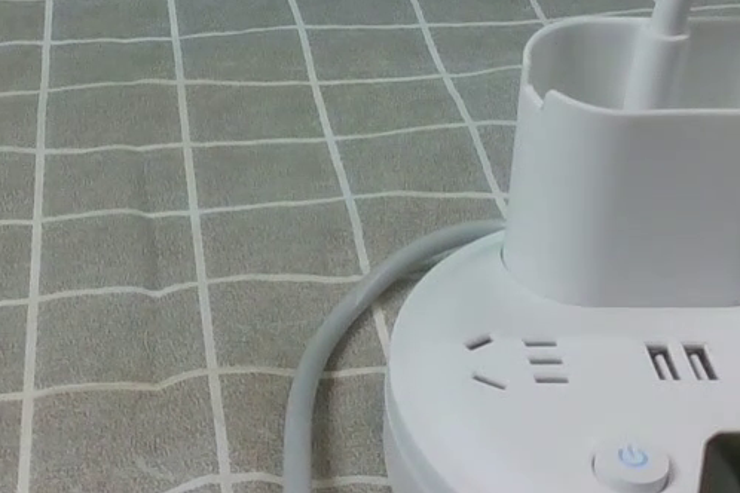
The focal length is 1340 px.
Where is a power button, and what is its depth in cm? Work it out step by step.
Location: (630, 467)
Opposite edges: (594, 453), (667, 483)
Apparent span = sqrt((667 - 594)^2 + (483 - 453)^2) = 79 px
Real span: about 1.6 cm
Distance = focal length * real span / apparent span = 1340 * 1.6 / 79 = 27.1 cm
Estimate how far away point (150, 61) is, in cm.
48.9
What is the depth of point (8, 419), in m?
0.334
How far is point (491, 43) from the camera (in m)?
0.503
